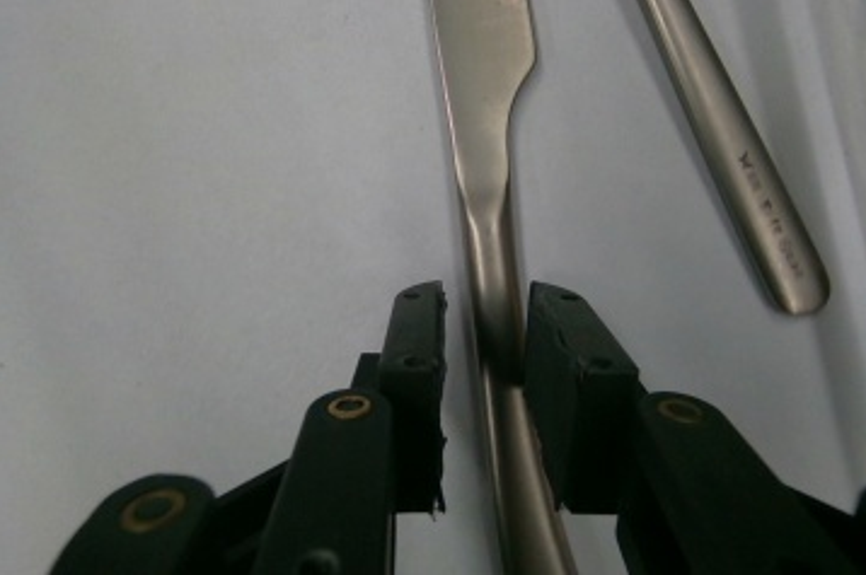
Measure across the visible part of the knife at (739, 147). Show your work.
Physical size ≈ 1.1 cm
Endpoints: (709, 163), (759, 138)
Apparent size = sqrt((759 - 709)^2 + (163 - 138)^2) = 56 px
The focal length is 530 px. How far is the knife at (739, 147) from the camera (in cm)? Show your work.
Distance = focal length * physical size / apparent size = 530 * 1.1 / 56 = 10.4 cm
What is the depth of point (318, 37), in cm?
11.3
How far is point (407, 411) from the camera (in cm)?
7.2
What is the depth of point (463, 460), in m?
0.100
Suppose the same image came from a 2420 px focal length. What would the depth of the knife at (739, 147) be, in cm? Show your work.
Distance = focal length * physical size / apparent size = 2420 * 1.1 / 56 = 47.5 cm
